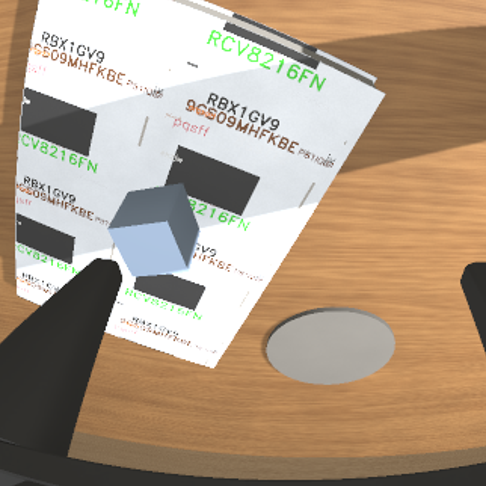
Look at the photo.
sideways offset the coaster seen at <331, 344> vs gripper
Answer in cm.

3.3 to the right

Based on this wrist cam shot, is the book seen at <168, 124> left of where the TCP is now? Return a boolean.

True

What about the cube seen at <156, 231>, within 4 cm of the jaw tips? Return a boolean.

False

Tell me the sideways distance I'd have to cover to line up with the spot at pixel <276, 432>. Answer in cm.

0.8 to the left

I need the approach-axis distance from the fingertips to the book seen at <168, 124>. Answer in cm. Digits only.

9.2

